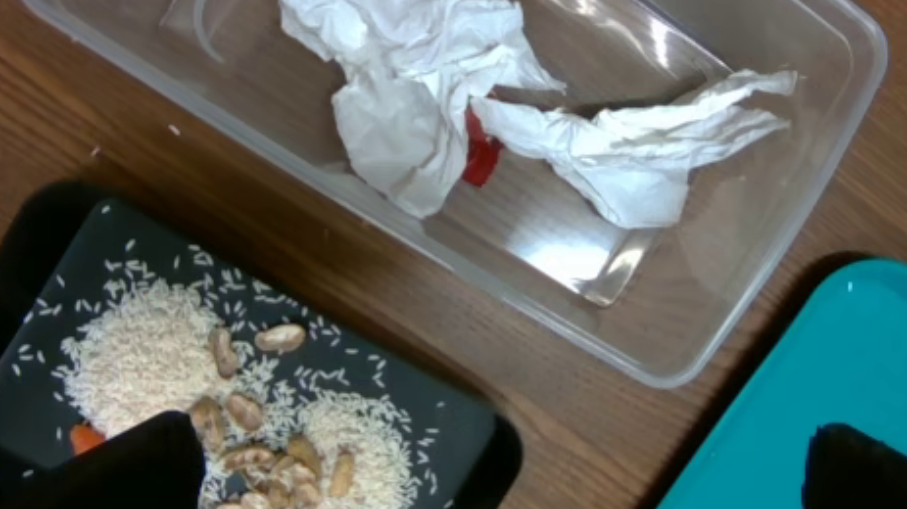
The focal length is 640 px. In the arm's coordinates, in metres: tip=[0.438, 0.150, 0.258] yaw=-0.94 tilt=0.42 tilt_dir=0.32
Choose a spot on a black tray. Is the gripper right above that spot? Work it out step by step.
Black tray: pixel (14, 433)
Going straight down, the gripper lands at: (442, 263)
Offset right in the image ≈ -0.223 m
Offset up in the image ≈ -0.092 m
Image right, in the arm's axes = (cos(yaw), sin(yaw)) = (cos(-0.94), sin(-0.94)) = (0.590, -0.808)
Image up, in the arm's axes = (-sin(yaw), cos(yaw)) = (0.808, 0.590)
Move = offset right * image right + offset up * image up = -0.223 * (0.590, -0.808) + (-0.092) * (0.808, 0.590) = (-0.206, 0.126) m
Target = tip + move = (0.438, 0.150) + (-0.206, 0.126) = (0.232, 0.276) m
Distance to move = sqrt((-0.206)^2 + 0.126^2) = 0.241 m
Lined up (within 0.02 m)? 0.241 >= 0.02, so no
